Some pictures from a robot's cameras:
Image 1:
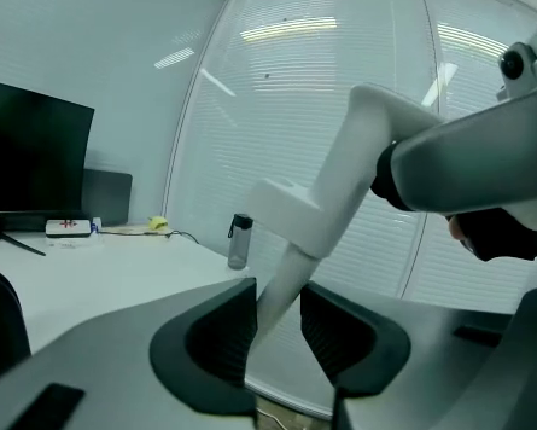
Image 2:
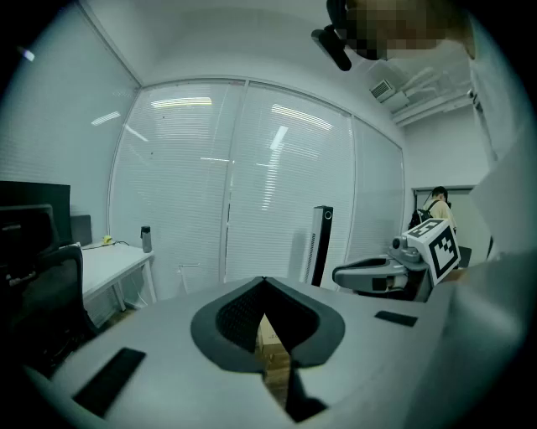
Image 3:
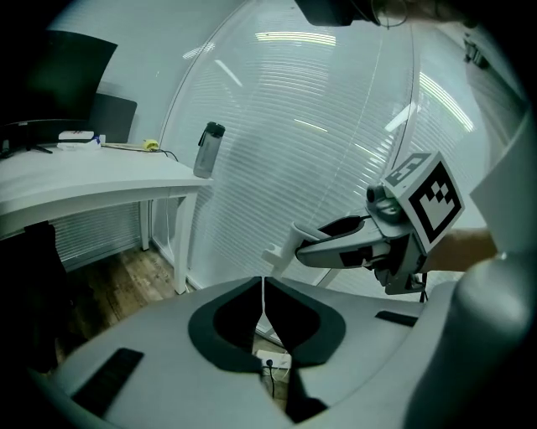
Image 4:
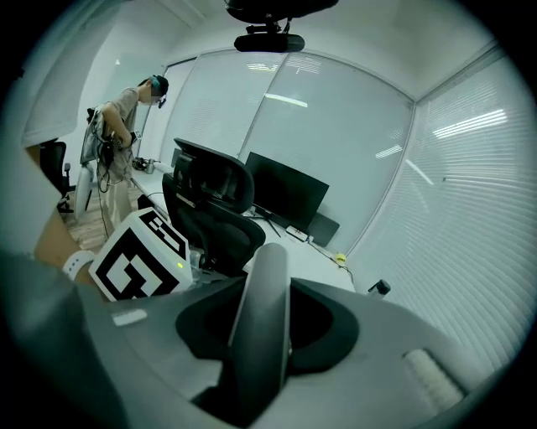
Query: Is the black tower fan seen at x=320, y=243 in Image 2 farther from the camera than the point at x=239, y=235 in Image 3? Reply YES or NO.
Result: YES.
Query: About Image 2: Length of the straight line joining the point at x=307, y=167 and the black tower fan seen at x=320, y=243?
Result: 64.9 cm.
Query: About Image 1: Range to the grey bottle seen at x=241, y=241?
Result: 66.6 cm.
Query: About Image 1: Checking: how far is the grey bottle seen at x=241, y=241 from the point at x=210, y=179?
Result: 36.0 cm.
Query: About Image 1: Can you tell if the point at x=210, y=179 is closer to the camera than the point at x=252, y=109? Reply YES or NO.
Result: NO.
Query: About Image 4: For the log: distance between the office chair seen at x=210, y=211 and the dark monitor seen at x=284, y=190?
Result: 61.7 cm.
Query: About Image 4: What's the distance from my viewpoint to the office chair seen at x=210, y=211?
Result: 37.9 cm.
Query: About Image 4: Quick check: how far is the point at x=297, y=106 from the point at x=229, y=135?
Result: 66.8 cm.
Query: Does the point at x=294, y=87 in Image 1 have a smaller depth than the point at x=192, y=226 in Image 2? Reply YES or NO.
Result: YES.
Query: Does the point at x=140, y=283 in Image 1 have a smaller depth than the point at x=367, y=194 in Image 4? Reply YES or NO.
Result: YES.
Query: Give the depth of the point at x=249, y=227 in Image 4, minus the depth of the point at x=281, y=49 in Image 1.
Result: -24.2 cm.
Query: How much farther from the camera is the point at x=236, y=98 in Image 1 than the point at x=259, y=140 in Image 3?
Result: 29.9 cm.
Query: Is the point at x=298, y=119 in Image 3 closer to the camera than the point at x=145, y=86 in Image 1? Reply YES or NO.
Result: YES.
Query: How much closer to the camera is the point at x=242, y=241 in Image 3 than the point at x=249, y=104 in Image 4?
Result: 40.6 cm.
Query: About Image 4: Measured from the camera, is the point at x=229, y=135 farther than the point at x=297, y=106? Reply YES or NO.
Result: YES.
